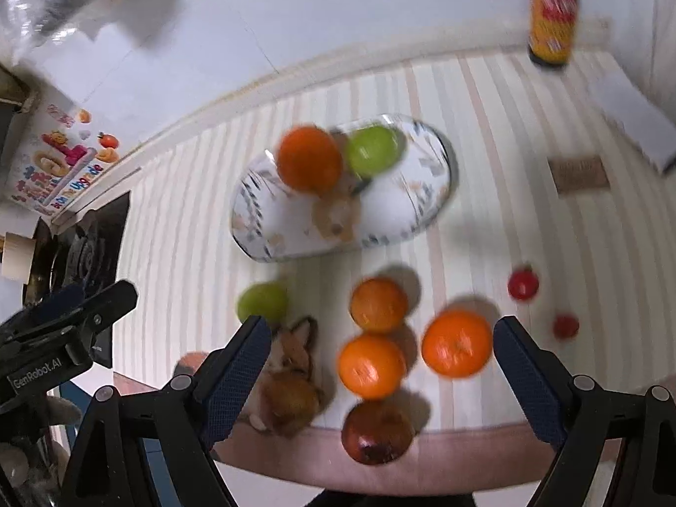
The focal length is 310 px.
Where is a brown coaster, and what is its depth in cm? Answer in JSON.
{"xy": [578, 174], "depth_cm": 28.9}
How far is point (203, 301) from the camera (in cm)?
36.5
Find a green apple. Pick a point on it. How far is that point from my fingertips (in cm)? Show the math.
Where the fingertips would meet: at (383, 319), depth ~ 12.9 cm
Green apple: at (373, 149), depth ~ 30.5 cm
Ahead = object depth - fingertip depth = 30.5 - 12.9 = 17.6 cm
Right of the fingertips ~ -0.9 cm
Down from the fingertips ~ -12.4 cm
Distance = sqrt(ahead**2 + right**2 + down**2) = sqrt(17.6**2 + (-0.9)**2 + (-12.4)**2) = 21.5 cm
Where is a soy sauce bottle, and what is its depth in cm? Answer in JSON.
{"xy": [553, 11], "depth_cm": 24.8}
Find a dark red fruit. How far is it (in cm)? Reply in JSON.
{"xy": [378, 434], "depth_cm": 21.1}
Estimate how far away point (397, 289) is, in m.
0.26
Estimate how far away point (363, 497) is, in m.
0.24
